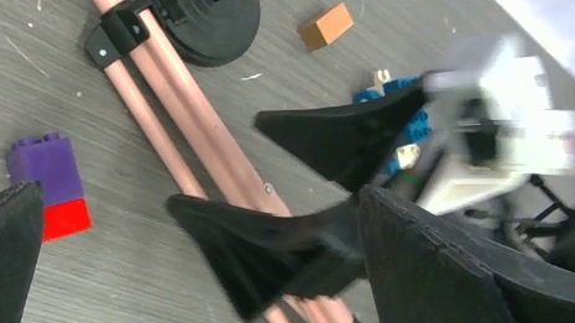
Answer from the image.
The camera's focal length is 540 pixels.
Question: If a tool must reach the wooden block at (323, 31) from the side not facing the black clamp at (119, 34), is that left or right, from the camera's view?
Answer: Right.

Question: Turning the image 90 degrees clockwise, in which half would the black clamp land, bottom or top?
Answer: Top.

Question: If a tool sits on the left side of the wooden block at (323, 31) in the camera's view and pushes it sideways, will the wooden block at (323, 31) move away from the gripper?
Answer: Yes.

